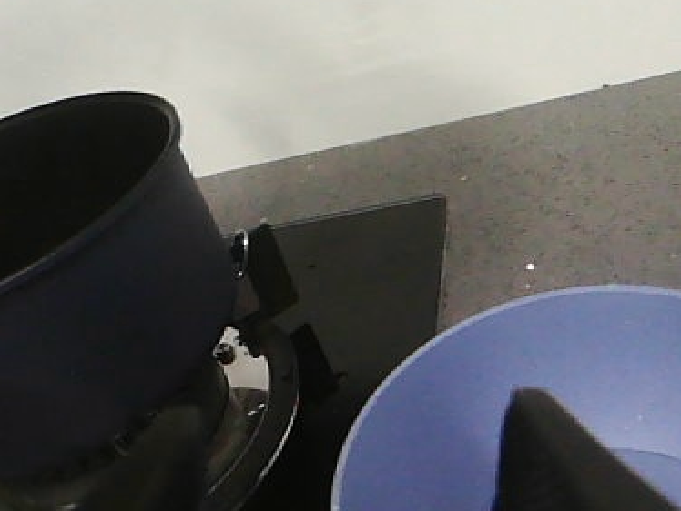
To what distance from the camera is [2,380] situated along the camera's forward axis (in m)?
0.31

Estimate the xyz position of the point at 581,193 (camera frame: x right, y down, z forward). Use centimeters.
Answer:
(13.5, -3.5, 49.8)

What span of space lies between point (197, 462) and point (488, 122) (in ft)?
1.69

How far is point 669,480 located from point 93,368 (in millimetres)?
207

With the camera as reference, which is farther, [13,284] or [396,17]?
[396,17]

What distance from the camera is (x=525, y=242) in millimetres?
477

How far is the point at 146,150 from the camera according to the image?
0.41 m

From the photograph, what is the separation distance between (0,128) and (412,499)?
273 mm

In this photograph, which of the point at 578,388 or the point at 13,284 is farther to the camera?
the point at 578,388

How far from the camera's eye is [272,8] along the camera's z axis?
581 millimetres

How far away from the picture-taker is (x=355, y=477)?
0.937 feet

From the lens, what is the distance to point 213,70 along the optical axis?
0.61m

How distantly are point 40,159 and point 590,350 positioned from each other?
28.2 centimetres

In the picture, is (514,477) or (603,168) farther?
(603,168)

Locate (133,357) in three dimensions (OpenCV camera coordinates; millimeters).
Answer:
(-77, 38, 335)

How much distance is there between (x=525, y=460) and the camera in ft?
0.33

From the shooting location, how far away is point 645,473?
0.32 metres

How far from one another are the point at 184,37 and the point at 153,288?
0.31 meters

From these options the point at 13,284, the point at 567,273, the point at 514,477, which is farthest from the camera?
the point at 567,273

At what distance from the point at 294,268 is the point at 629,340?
24.3 centimetres

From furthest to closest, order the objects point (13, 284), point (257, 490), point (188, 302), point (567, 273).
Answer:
point (567, 273) > point (257, 490) > point (188, 302) > point (13, 284)

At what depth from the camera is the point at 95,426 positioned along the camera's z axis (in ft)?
1.10

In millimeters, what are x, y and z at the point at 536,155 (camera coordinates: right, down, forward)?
(120, -62, 543)
